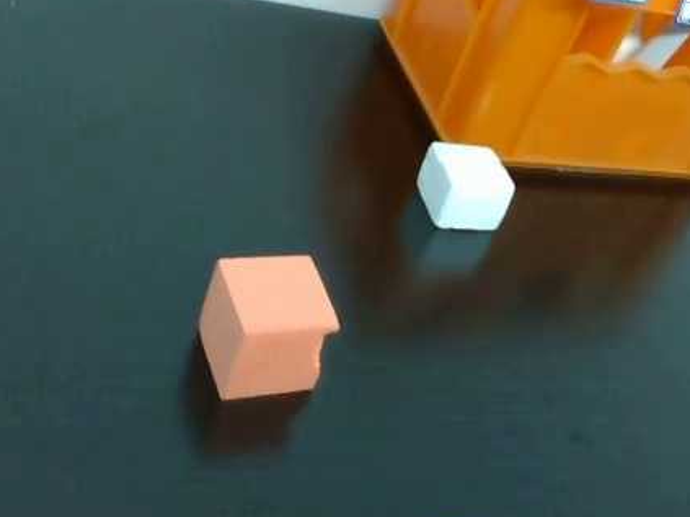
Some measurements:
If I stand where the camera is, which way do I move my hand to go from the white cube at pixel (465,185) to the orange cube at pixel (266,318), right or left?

left

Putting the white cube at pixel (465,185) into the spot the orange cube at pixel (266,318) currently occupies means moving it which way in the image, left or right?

left

